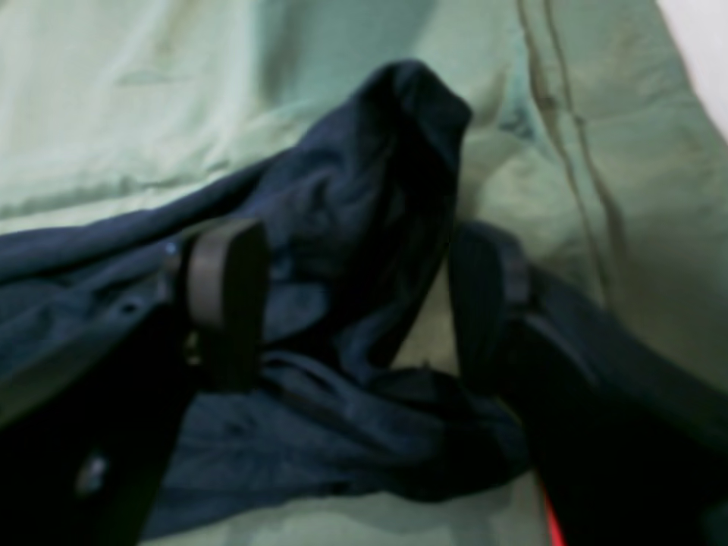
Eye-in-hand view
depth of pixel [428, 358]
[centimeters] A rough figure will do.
16 centimeters
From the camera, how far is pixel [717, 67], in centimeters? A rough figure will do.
17 centimeters
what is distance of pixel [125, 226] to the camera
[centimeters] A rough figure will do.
17 centimeters
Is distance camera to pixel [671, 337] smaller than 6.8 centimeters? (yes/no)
no
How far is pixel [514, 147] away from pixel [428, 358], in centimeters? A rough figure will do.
10 centimeters
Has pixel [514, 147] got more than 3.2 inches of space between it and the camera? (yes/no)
yes
